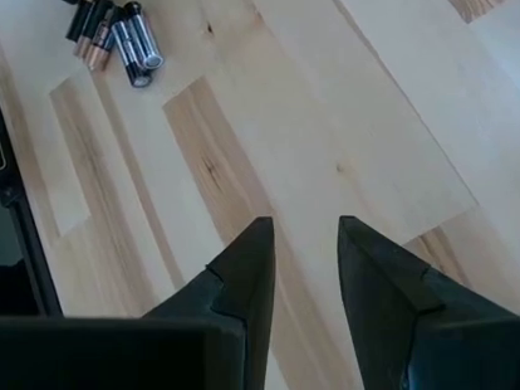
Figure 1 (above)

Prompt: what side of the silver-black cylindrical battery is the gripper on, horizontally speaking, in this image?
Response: right

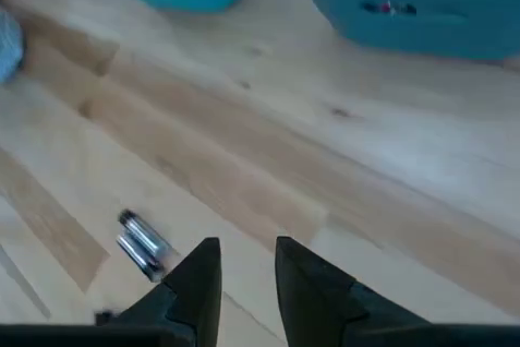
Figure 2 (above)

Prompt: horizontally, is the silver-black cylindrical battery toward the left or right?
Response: left

